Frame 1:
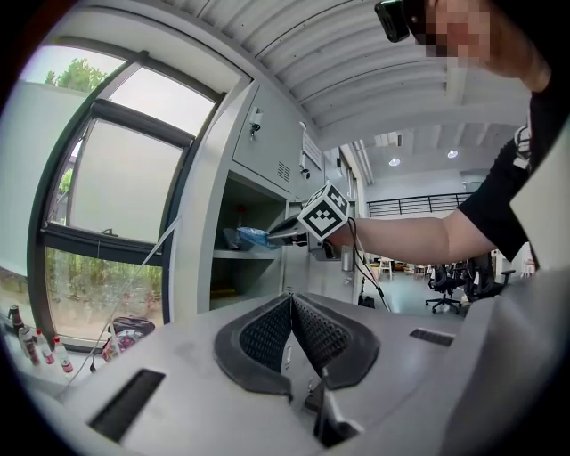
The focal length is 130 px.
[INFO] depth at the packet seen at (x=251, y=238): 33.5 centimeters
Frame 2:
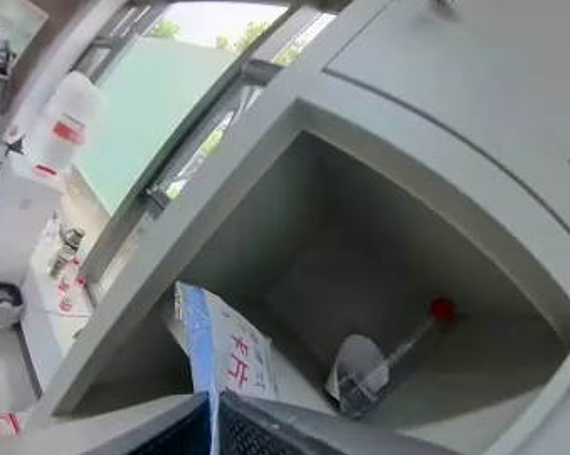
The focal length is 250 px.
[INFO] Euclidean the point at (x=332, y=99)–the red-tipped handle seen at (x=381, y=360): 39.0 centimeters
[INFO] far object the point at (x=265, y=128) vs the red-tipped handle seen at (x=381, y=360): the red-tipped handle seen at (x=381, y=360)
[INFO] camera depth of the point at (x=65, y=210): 143.8 centimeters
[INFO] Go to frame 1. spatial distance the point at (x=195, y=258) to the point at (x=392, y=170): 719.9 centimeters
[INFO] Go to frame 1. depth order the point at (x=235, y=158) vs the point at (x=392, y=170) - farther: the point at (x=392, y=170)
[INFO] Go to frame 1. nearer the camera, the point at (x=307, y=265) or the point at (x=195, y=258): the point at (x=195, y=258)
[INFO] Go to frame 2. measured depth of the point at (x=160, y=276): 18.8 centimeters
